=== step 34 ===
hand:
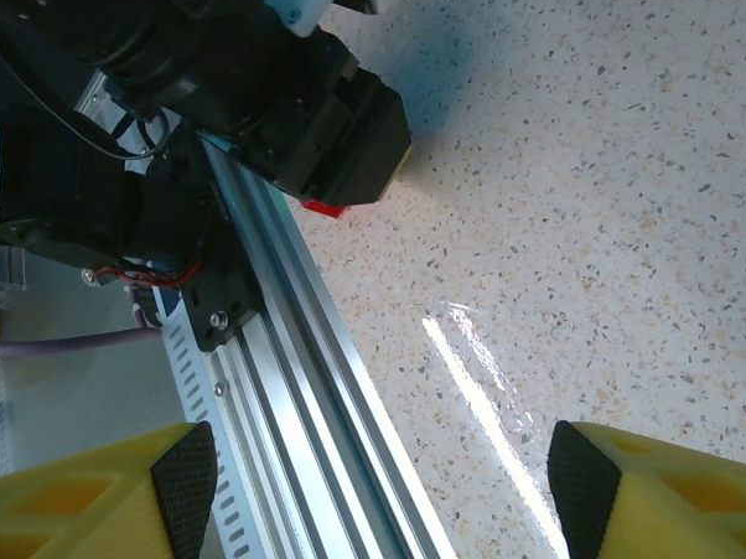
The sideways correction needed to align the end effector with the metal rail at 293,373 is 5.6 centimeters to the left.
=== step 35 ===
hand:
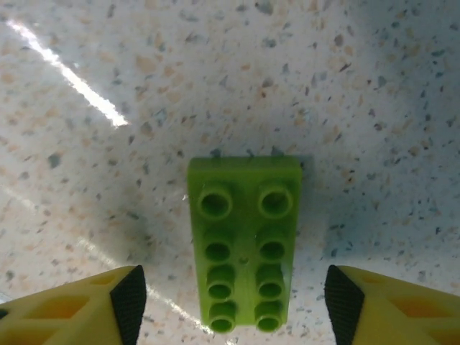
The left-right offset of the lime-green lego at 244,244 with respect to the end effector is 0.3 centimeters to the right.
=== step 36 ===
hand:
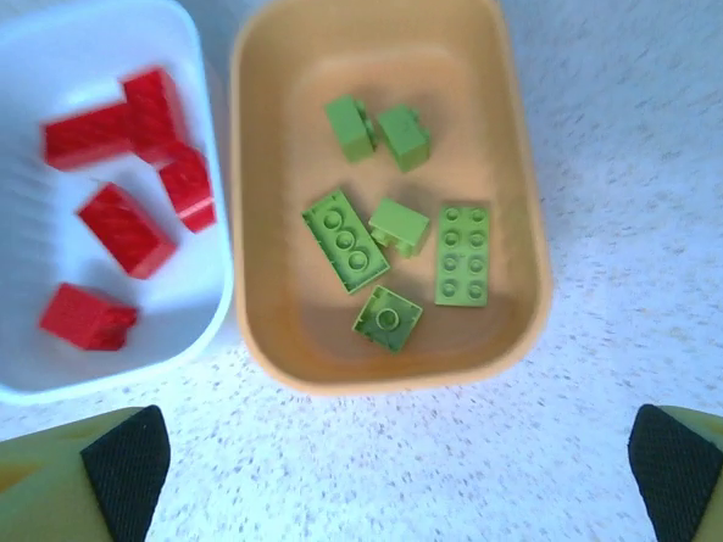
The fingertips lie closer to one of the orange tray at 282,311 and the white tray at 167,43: the orange tray.
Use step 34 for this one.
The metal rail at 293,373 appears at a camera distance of 31.8 centimeters.
